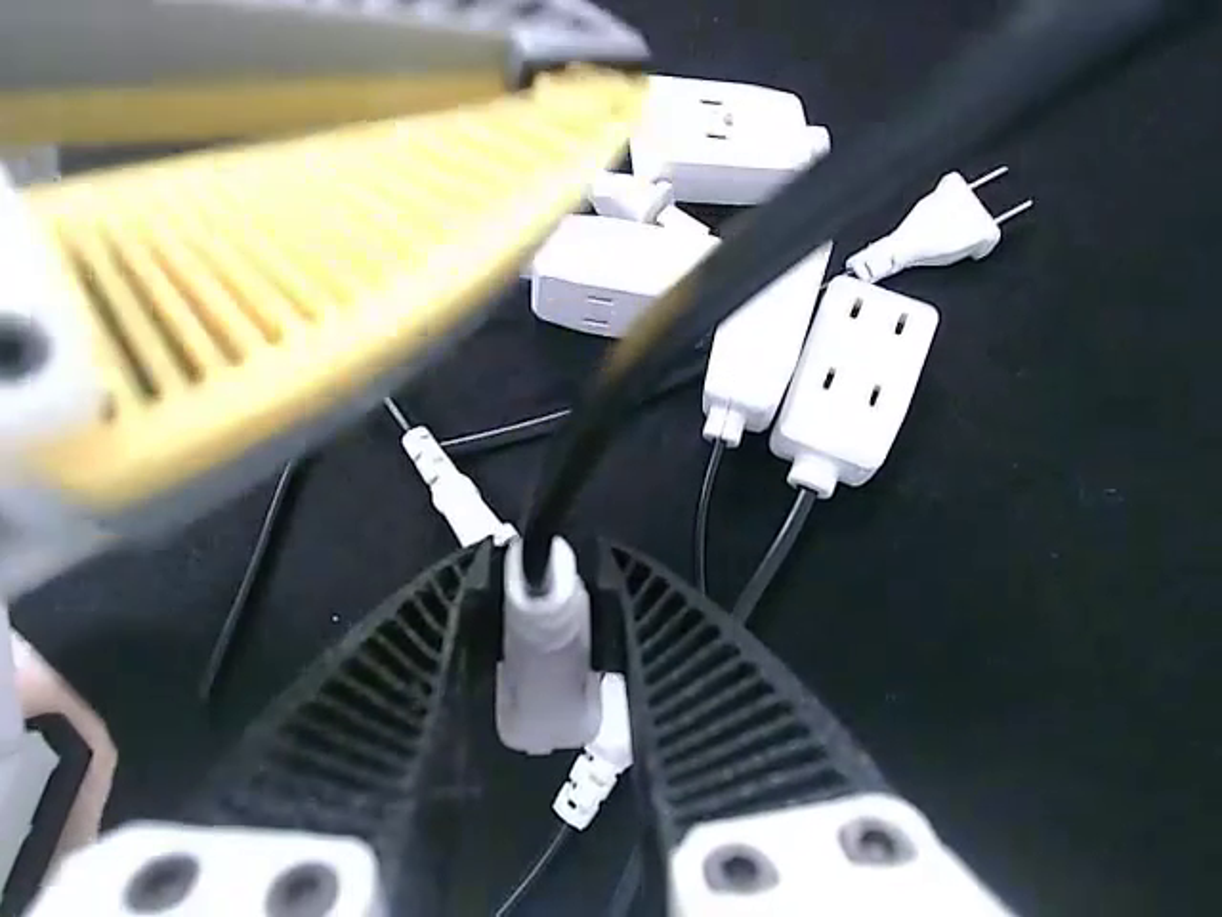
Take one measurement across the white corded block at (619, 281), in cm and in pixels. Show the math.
Real span ≈ 3.0 cm
Edges: (611, 335), (630, 222)
Apparent span = √((630 − 611)² + (335 − 222)²) = 115 px
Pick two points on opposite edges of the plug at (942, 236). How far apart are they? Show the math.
Real span ≈ 2.0 cm
Edges: (917, 207), (962, 259)
Apparent span = √((962 − 917)² + (259 − 207)²) = 69 px
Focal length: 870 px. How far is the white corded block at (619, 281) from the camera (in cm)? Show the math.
Depth = focal length × real span ÷ apparent span = 870 × 3.0 ÷ 115 = 22.7 cm
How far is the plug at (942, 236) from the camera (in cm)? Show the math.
Depth = focal length × real span ÷ apparent span = 870 × 2.0 ÷ 69 = 25.2 cm
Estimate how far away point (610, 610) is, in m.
0.119
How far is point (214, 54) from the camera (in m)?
0.083
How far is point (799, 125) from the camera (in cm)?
24.7
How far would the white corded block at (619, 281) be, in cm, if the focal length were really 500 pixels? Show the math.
Depth = focal length × real span ÷ apparent span = 500 × 3.0 ÷ 115 = 13.0 cm
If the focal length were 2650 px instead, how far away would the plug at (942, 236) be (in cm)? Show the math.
Depth = focal length × real span ÷ apparent span = 2650 × 2.0 ÷ 69 = 76.8 cm
